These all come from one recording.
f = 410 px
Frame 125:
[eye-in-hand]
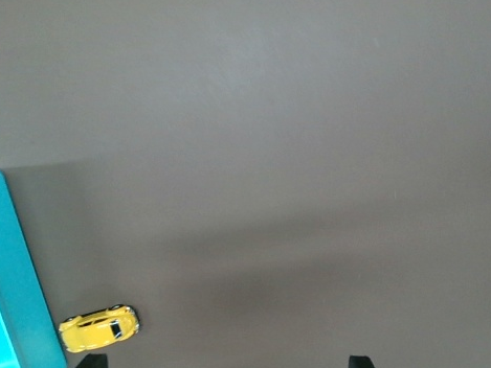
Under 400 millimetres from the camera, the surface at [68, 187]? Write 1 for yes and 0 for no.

0

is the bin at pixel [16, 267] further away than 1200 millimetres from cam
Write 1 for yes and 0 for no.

0

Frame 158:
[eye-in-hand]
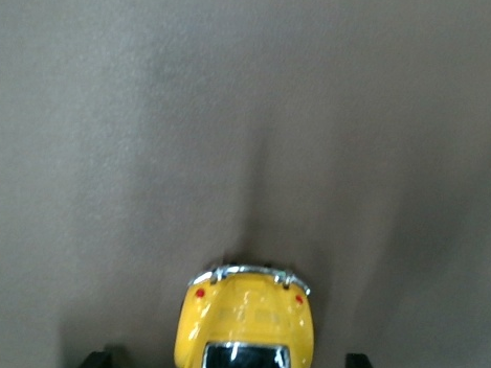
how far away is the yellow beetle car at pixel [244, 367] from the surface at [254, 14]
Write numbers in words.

one hundred ten millimetres

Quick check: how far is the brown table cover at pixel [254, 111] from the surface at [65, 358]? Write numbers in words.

one hundred thirteen millimetres

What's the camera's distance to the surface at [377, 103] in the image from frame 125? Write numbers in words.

five hundred nineteen millimetres

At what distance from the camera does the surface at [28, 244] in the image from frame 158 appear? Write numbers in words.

one hundred forty millimetres

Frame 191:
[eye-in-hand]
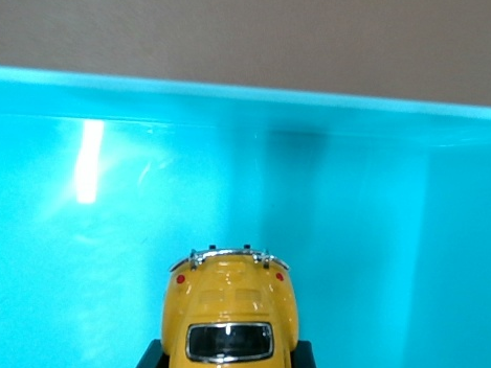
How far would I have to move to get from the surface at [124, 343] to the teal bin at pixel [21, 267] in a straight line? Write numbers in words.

seventy-three millimetres

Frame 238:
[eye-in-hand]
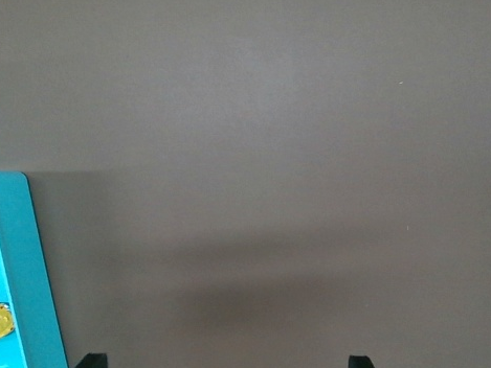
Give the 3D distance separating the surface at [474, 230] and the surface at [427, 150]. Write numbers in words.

one hundred thirty-two millimetres

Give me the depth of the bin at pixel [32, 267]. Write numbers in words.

five hundred twenty-three millimetres

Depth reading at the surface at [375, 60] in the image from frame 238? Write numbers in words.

five hundred twenty-eight millimetres

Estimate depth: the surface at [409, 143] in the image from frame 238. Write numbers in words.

five hundred thirty-eight millimetres

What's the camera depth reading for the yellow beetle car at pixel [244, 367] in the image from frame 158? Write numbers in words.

one hundred eighteen millimetres

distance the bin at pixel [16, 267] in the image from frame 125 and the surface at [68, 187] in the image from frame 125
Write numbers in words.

one hundred twenty-one millimetres

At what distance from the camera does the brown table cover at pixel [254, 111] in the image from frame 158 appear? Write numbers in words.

one hundred thirty-seven millimetres

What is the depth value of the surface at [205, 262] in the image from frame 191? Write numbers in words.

one hundred forty-one millimetres

